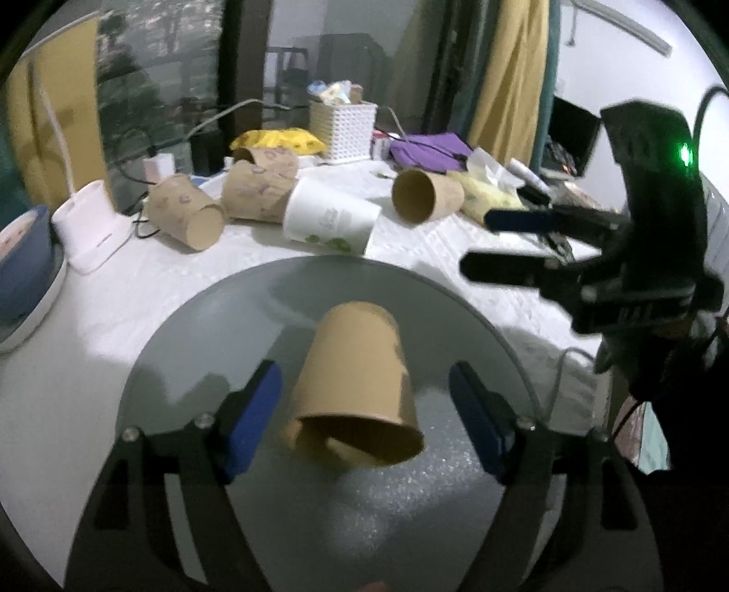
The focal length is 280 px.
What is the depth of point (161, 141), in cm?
36.4
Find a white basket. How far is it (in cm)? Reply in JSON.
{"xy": [345, 128], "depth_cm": 43.1}
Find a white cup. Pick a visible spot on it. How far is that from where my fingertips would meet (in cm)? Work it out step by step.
Where the fingertips would meet: at (361, 368), depth ≈ 13.1 cm
White cup: at (320, 214), depth ≈ 24.9 cm
Forward = object depth − fingertip depth = 24.9 − 13.1 = 11.8 cm
Right of the fingertips ≈ -3.9 cm
Down from the fingertips ≈ -10.9 cm
Straight-line distance = √(forward² + right² + down²) = √(11.8² + (-3.9)² + (-10.9)²) = 16.5 cm
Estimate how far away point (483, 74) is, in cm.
78.3
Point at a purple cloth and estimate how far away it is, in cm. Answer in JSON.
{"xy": [449, 153], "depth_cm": 51.3}
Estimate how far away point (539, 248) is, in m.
0.358
